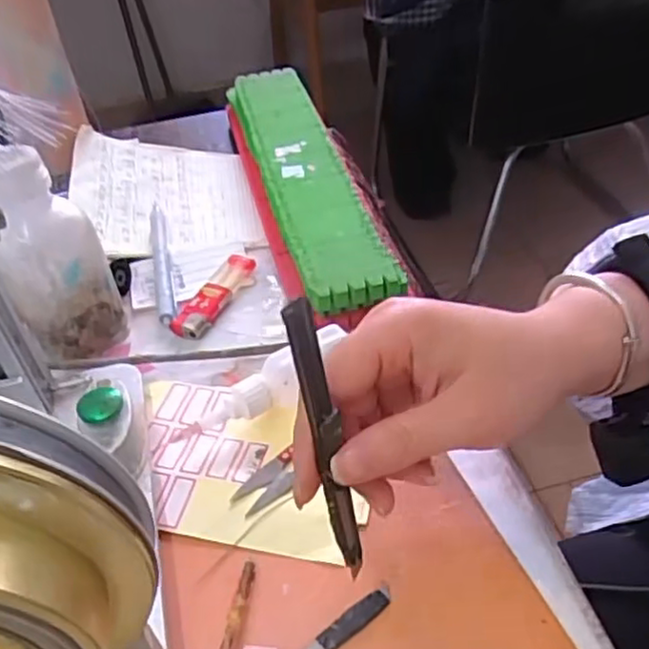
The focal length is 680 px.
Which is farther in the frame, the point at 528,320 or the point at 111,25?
the point at 111,25

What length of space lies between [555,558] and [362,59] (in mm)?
1754

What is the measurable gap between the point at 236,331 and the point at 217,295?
0.035 m

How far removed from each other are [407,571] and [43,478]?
0.702ft

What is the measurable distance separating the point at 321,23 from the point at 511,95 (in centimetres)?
64.5

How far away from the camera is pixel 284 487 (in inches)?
13.85

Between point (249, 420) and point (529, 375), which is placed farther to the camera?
point (249, 420)

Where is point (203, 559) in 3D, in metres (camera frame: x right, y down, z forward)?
(-0.061, 0.118, 0.326)

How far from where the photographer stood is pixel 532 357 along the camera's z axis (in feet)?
0.929

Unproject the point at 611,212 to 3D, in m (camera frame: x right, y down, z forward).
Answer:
(0.742, -0.276, 1.833)

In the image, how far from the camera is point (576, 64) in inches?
49.20

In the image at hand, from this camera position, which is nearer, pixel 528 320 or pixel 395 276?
pixel 528 320

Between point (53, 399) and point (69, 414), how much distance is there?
13 millimetres

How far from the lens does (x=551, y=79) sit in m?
1.254

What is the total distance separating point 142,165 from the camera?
59.8 centimetres

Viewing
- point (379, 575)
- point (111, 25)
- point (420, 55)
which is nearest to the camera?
point (379, 575)

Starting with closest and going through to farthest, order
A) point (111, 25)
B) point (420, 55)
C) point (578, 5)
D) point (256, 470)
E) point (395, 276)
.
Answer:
point (256, 470)
point (395, 276)
point (578, 5)
point (420, 55)
point (111, 25)

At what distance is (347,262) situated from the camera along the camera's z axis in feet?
1.463

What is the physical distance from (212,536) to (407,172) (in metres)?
1.534

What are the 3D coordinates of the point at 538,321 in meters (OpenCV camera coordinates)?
(0.092, 0.000, 0.298)

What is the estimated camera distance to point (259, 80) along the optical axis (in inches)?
25.86

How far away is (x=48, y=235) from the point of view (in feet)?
1.340

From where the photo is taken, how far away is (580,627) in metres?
0.284
